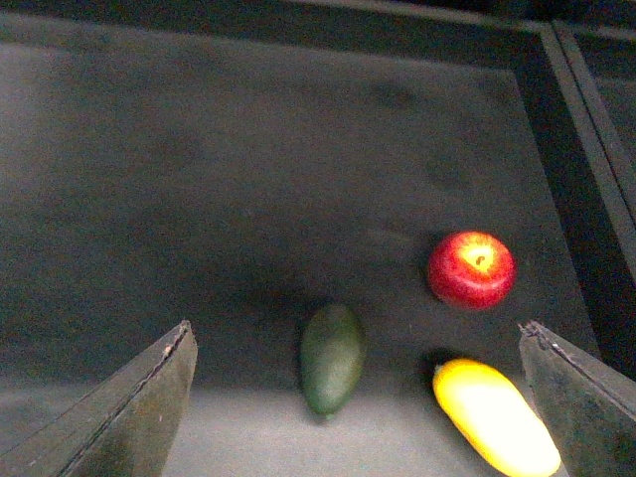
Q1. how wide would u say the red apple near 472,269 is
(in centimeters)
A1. I'd estimate 7.9 cm.

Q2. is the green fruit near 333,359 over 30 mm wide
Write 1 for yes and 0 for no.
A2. 1

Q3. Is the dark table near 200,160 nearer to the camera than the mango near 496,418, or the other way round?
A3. That's the mango.

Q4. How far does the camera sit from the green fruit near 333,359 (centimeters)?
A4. Maybe 32.4 cm.

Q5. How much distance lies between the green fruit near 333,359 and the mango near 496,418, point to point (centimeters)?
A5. They're about 13.9 cm apart.

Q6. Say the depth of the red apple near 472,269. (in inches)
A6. I'd say 14.2 in.

